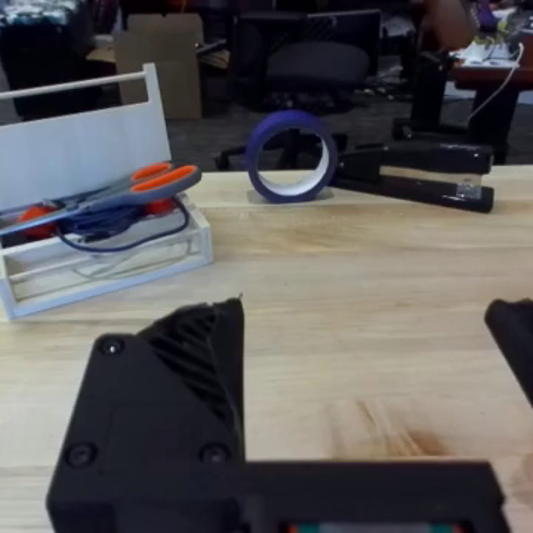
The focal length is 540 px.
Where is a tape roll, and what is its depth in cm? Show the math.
Position in the image: (283, 193)
Edges: (291, 111), (291, 202)
Apparent size = 202 - 111 = 91 px
True size ≈ 9.7 cm
Depth = focal length · true size / apparent size = 540 · 9.7 / 91 = 57.6 cm
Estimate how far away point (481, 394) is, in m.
0.376
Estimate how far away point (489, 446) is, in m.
0.341
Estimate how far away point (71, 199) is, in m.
0.522
